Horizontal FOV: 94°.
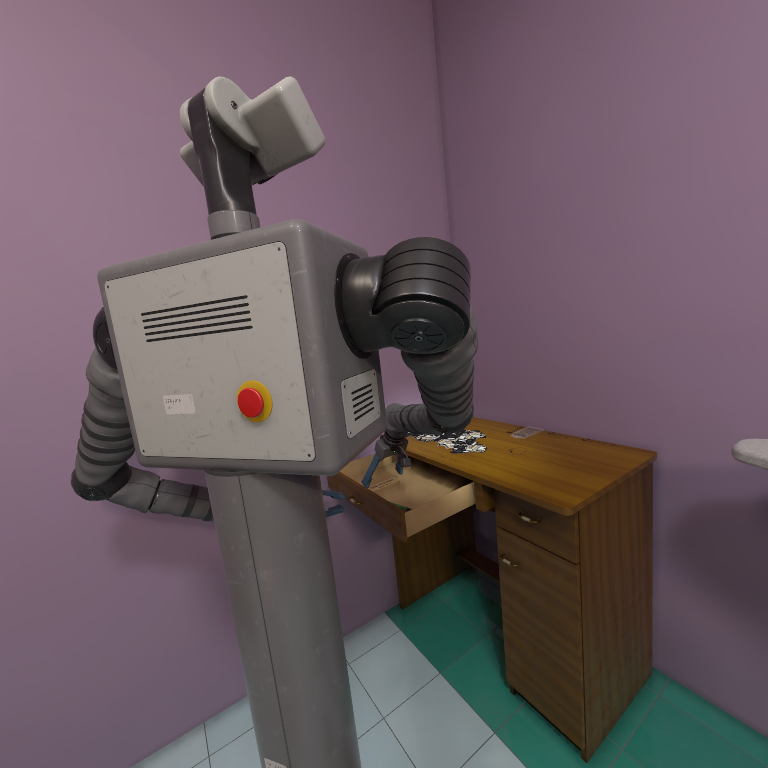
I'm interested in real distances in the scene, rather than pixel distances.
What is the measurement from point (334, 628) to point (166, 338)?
46.3cm

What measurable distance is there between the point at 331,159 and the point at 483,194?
1.954 ft

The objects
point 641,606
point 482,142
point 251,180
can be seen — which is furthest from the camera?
point 482,142

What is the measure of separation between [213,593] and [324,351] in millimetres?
1155

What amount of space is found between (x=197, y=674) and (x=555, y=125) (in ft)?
6.833

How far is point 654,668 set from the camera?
1.173 meters

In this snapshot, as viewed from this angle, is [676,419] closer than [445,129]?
Yes

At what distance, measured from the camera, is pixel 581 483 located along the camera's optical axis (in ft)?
2.963

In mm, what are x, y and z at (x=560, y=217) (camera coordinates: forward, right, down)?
(1178, 579, -547)

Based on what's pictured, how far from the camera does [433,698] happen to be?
45.49 inches

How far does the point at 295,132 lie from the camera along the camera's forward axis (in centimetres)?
44.1

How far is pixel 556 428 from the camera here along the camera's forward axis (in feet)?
4.335

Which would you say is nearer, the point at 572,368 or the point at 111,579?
the point at 111,579

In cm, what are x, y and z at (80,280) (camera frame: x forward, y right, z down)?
(92.4, -78.1, -26.6)

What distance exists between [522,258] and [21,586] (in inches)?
69.57

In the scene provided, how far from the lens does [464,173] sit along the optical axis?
4.821 feet

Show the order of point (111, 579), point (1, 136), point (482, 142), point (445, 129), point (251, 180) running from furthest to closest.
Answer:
point (445, 129) > point (482, 142) > point (111, 579) > point (1, 136) > point (251, 180)

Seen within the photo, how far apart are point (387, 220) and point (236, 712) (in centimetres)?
180.9

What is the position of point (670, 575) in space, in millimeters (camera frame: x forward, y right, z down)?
(1089, 869, 581)

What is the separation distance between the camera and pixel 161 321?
0.428 meters

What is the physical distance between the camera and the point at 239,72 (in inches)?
43.04

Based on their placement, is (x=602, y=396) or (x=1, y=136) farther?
(x=602, y=396)

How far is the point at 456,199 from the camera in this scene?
1.527 metres
